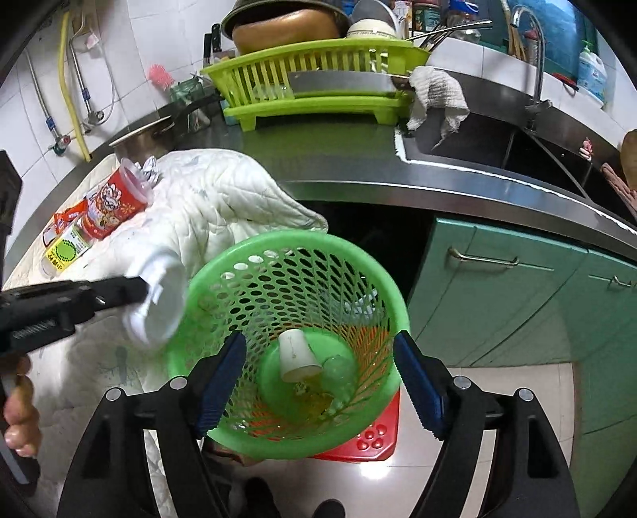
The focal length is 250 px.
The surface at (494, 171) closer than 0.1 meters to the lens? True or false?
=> False.
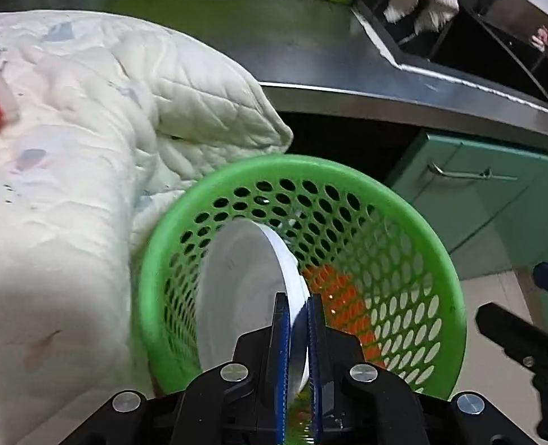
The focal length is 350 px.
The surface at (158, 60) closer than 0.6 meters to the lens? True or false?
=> True.
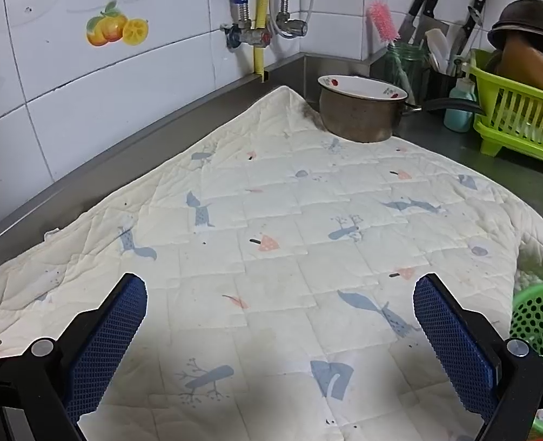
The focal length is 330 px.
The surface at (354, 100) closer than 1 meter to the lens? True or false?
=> True.
